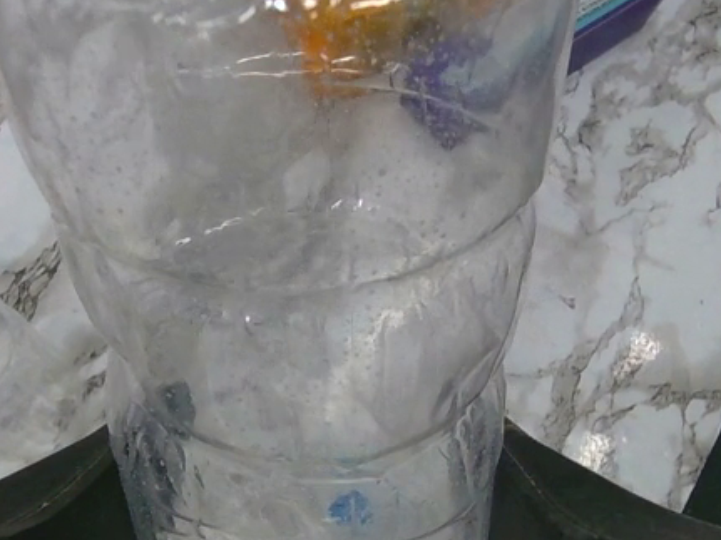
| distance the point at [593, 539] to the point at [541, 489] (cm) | 2.1 |
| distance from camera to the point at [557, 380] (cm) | 37.4 |
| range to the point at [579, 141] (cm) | 44.8 |
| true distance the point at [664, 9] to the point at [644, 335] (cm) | 26.7 |
